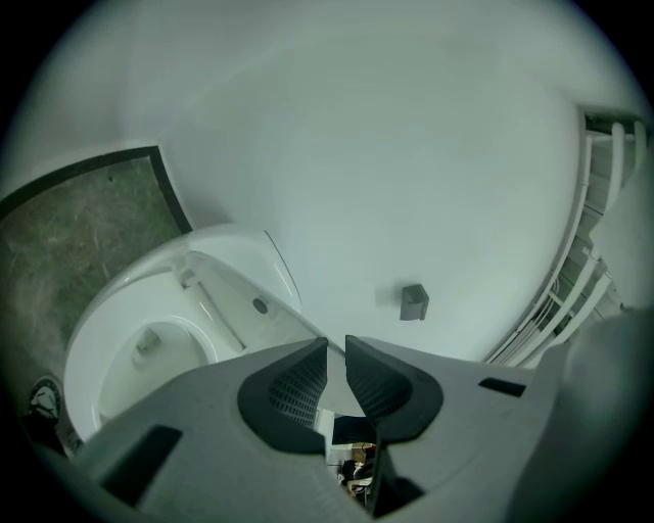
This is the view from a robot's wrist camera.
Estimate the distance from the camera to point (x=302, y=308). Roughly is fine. 831 millimeters
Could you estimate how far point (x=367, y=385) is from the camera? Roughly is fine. 79 millimeters
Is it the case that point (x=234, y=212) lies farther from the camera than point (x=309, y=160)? yes
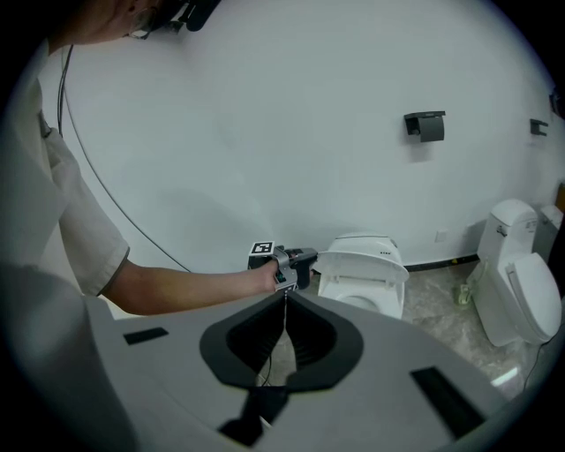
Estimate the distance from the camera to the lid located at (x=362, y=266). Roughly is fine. 591 millimeters
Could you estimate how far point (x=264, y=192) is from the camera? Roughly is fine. 948 millimeters
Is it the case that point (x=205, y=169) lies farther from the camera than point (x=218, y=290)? yes
